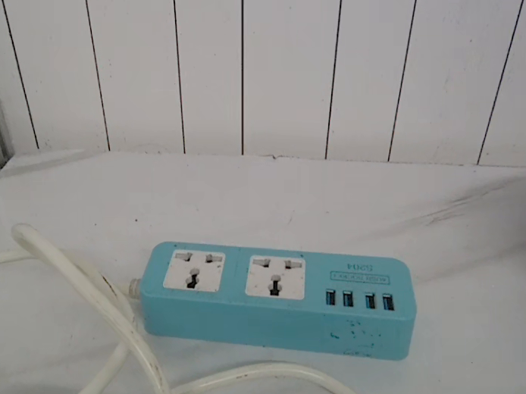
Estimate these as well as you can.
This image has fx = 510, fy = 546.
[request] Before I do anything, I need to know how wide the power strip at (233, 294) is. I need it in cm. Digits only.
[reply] 5.3
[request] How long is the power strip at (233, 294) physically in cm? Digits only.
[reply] 15.1
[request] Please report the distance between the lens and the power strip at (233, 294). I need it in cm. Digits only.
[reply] 28.4
